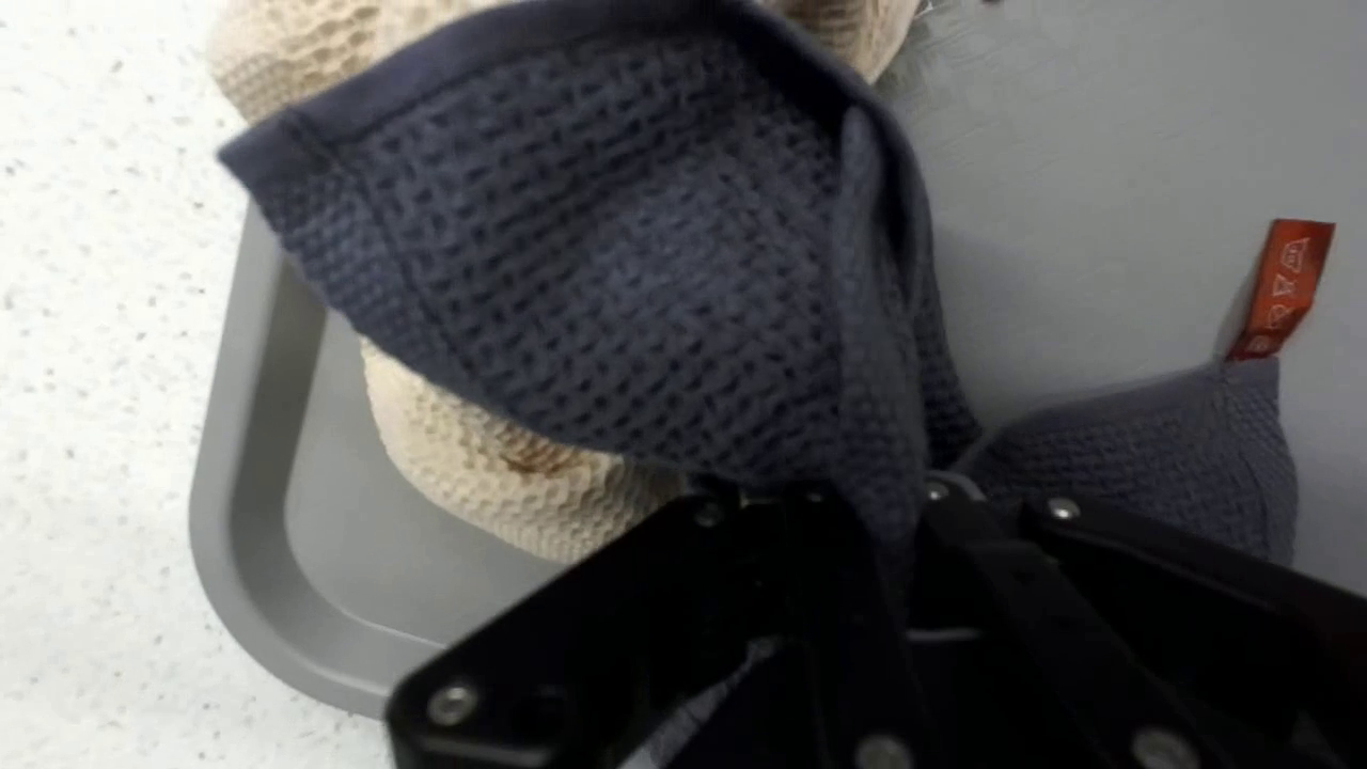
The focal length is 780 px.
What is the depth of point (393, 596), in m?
0.24
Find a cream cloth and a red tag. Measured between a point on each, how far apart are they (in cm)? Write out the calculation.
Cream cloth: at (481, 459), depth ≈ 18.7 cm
Red tag: at (1283, 282), depth ≈ 21.2 cm
Offset in the image plane ≈ 21.6 cm
Depth offset = 21.2 − 18.7 = 2.5 cm
Distance = √(offset in the image plane² + depth offset²) = √(21.6² + 2.5²) = 21.7 cm
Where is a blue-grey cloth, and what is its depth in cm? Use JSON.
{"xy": [641, 255], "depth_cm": 12.5}
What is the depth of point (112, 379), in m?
0.23
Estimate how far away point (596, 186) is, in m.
0.12
